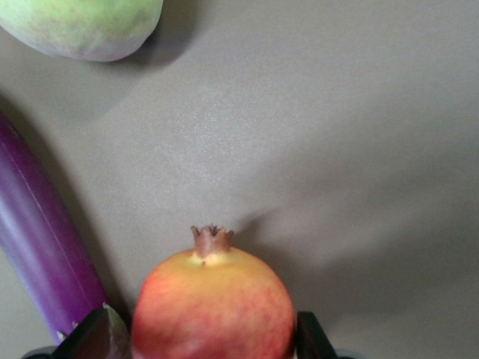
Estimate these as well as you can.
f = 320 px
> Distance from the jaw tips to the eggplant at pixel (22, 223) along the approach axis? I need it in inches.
Around 0.7 in
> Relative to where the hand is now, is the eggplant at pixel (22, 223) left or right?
Left
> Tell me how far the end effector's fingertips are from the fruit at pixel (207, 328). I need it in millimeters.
Around 43 mm
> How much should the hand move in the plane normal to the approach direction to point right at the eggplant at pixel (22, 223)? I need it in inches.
4.0 in left / 1.8 in up
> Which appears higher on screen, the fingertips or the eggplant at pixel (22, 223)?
The eggplant at pixel (22, 223)
